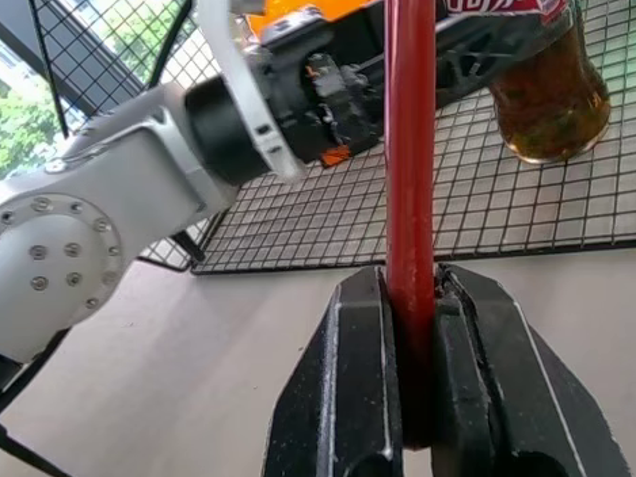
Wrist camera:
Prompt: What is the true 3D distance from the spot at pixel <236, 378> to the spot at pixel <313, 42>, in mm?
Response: 190 mm.

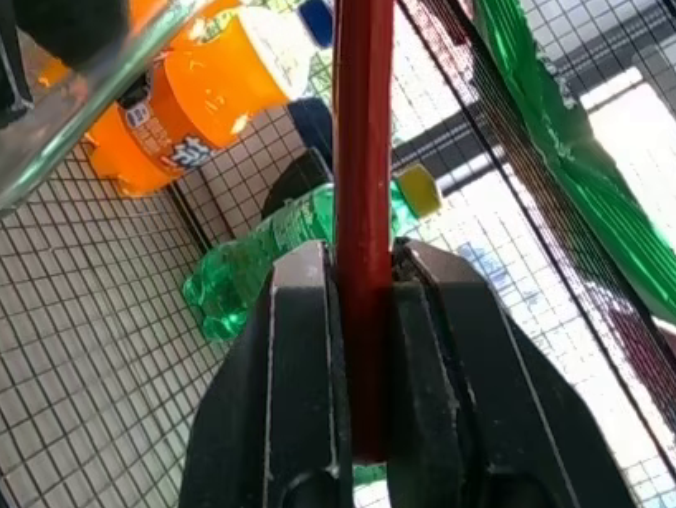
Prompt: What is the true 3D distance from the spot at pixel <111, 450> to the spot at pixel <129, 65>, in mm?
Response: 200 mm.

